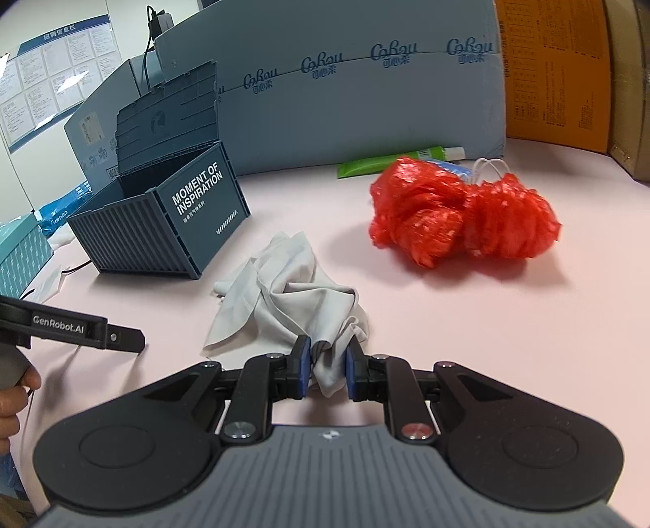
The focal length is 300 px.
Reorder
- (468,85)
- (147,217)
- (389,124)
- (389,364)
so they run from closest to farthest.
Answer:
(389,364)
(147,217)
(468,85)
(389,124)

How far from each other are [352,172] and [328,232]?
0.119 m

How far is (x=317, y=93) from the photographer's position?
1.094 ft

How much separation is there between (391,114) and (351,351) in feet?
1.025

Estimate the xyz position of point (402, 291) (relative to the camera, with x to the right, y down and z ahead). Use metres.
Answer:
(0.049, 0.015, 0.200)

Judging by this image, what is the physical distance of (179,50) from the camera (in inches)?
12.69

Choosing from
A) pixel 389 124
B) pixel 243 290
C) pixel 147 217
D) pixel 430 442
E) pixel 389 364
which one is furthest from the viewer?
pixel 389 124

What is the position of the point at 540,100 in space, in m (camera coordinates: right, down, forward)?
(0.319, -0.256, 0.319)

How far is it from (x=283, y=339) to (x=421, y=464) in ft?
0.387

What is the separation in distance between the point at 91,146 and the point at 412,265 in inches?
32.09

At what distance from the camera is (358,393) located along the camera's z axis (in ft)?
0.305

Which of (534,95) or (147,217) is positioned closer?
(147,217)

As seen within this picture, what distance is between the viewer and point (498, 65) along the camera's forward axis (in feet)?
0.799

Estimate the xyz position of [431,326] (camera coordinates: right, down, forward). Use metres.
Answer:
(0.062, 0.035, 0.173)

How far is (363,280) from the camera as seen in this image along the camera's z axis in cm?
21.6

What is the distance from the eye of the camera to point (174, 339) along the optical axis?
21.0cm

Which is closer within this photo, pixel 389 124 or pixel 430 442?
pixel 430 442

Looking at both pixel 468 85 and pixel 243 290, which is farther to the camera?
pixel 468 85

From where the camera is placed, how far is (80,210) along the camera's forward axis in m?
0.296

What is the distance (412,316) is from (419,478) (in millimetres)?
145

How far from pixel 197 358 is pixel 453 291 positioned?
181mm

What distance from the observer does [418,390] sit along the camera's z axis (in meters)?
0.074

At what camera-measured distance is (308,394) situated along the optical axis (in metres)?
0.152
